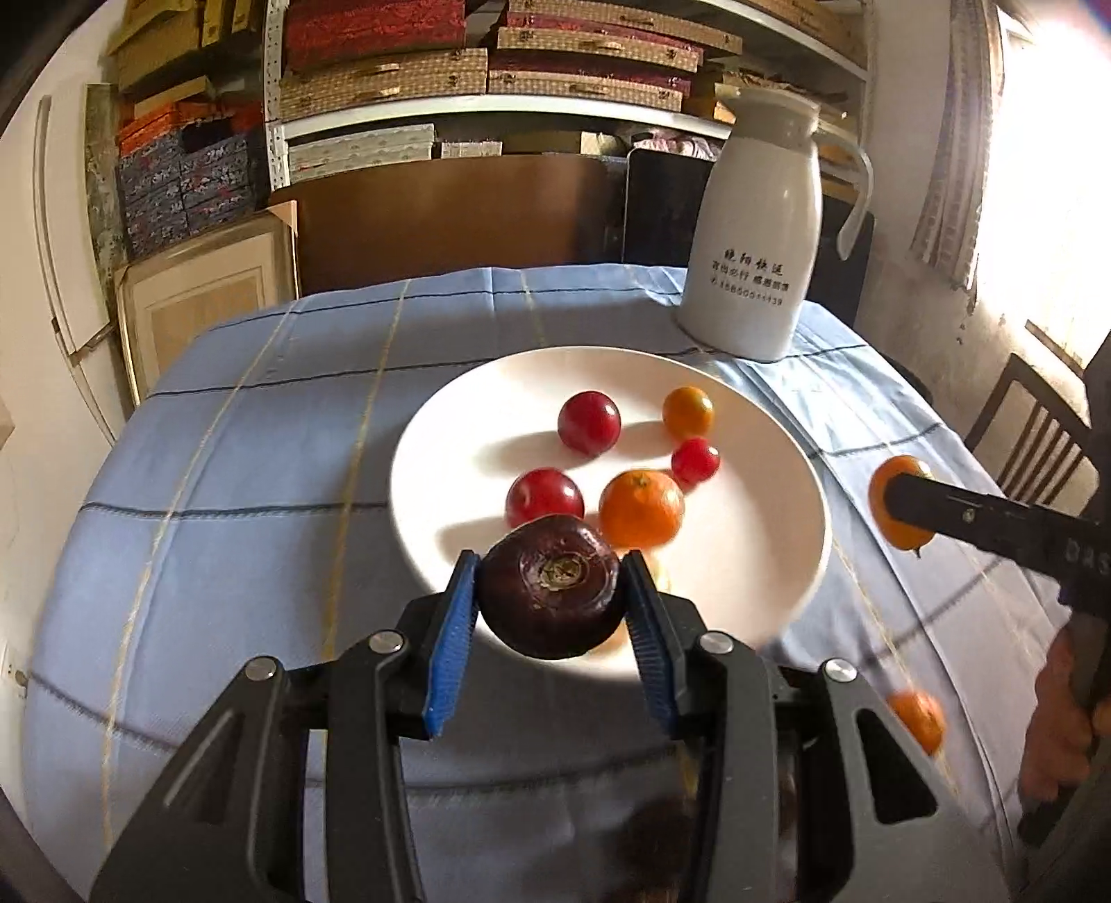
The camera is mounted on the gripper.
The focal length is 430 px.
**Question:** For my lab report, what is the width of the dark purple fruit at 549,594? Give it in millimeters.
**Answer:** 39 mm

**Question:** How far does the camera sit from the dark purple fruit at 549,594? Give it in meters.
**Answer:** 0.105 m

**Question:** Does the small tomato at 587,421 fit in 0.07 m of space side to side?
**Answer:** yes

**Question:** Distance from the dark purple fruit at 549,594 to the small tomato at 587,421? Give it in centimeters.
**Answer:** 16.9 cm

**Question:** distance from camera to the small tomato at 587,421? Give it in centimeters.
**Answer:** 26.2 cm

